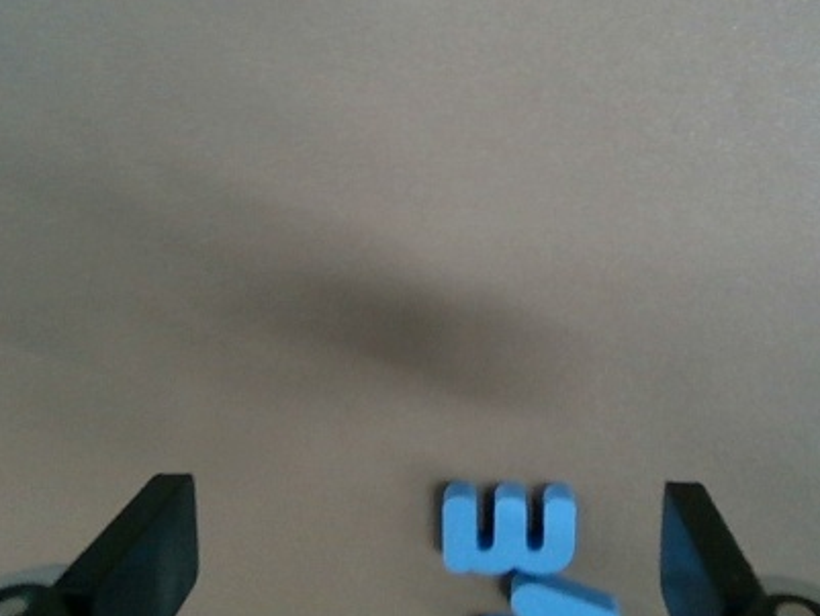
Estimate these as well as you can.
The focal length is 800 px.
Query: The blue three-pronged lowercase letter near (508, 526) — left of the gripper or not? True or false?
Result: False.
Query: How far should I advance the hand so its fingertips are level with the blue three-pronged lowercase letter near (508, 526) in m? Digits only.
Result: 0.052
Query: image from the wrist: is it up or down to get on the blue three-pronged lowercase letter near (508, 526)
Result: down
